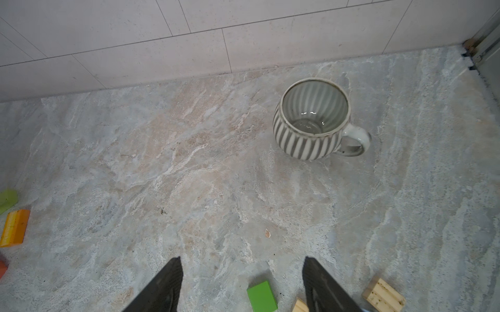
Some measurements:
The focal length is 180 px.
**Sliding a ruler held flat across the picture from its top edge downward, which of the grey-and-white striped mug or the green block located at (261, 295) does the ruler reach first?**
The grey-and-white striped mug

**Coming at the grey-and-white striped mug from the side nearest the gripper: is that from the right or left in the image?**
Left

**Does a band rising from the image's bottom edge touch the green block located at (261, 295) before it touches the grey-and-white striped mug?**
Yes

